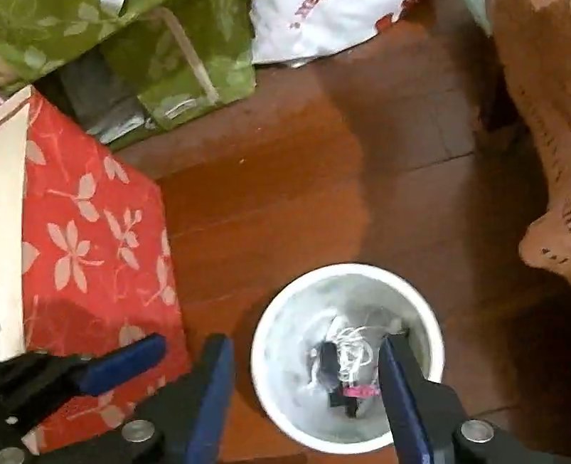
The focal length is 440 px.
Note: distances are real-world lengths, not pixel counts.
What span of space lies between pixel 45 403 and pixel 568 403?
592 mm

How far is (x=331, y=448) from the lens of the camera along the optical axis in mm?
379

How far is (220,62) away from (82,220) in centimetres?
34.9

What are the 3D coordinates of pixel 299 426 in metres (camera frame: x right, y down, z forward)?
(0.012, 0.193, 0.406)

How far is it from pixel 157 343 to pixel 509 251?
20.01 inches

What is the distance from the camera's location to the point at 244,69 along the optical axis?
719mm

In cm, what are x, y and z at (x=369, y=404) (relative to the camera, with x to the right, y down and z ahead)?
(10.8, 22.4, 53.2)

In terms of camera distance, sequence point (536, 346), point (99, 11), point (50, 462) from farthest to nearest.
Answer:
point (536, 346) → point (99, 11) → point (50, 462)

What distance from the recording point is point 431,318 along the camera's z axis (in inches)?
15.36

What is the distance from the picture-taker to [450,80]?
0.67m

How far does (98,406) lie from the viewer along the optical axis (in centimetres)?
39.5

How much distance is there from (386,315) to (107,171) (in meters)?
0.42

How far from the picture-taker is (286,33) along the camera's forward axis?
69.8 cm

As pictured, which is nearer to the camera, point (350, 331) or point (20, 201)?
point (20, 201)

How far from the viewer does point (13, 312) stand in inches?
13.95

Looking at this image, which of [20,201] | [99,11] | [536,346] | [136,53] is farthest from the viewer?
[136,53]

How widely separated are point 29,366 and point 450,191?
0.58m

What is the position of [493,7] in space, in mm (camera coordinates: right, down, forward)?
(203, -224, 359)

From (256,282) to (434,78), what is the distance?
0.44 m

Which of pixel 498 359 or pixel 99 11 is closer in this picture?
pixel 99 11

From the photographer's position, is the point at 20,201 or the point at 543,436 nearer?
the point at 20,201

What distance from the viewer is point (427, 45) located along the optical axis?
699 mm

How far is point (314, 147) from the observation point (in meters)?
0.70
